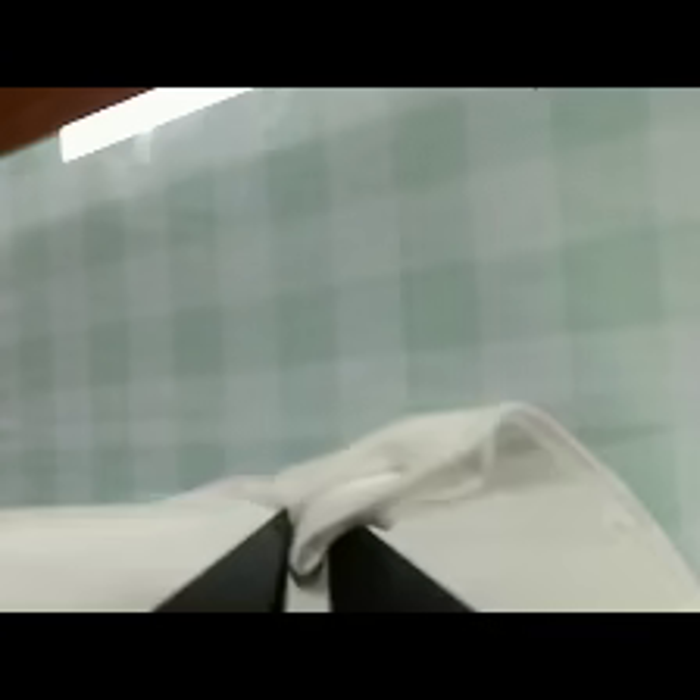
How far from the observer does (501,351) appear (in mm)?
331

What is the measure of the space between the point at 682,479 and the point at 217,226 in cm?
28.1

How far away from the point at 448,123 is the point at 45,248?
30.6cm

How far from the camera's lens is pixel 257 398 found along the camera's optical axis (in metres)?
0.408

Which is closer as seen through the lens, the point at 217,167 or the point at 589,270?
the point at 589,270

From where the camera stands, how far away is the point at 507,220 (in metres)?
0.332

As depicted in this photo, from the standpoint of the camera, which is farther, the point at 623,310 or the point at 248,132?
the point at 248,132

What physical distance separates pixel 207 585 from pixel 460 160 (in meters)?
0.270

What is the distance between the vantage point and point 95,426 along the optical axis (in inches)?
18.97

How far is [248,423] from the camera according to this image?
1.347 feet

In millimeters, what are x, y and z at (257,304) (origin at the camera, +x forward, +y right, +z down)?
(410, -26, -48)

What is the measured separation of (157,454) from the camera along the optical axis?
450mm

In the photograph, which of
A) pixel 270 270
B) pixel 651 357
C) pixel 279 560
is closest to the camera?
pixel 279 560

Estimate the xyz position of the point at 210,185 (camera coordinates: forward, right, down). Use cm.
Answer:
(43.2, -5.6, -12.3)

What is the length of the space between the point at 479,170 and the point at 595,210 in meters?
0.058

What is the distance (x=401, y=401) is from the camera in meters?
0.357

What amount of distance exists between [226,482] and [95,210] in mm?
212

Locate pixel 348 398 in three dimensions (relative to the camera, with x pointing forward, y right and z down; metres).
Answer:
(0.375, 0.023, 0.005)

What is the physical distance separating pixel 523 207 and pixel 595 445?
112mm

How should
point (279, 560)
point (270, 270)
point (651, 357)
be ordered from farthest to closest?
point (270, 270), point (651, 357), point (279, 560)

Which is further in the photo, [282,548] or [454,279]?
[454,279]

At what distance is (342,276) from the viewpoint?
379 millimetres

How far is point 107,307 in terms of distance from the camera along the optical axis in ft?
1.568
